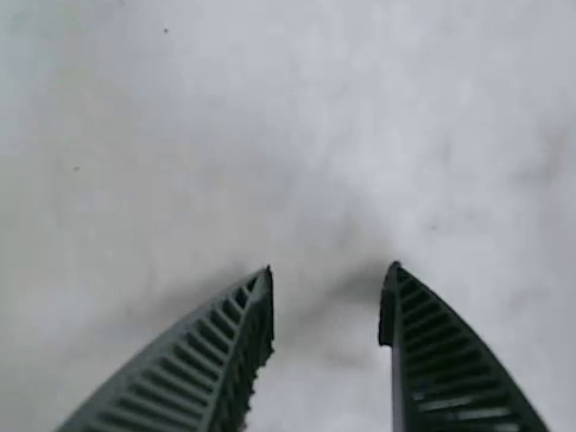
camera-to-point at (445, 207) distance ... 12.5 cm
depth reading for the point at (463, 229) ... 12.5 cm
dist the point at (171, 369) to the point at (162, 134) ... 6.0 cm
closer to camera (the point at (171, 369) vs the point at (527, 11)) ... The point at (171, 369)
the point at (372, 392) camera depth ... 13.0 cm
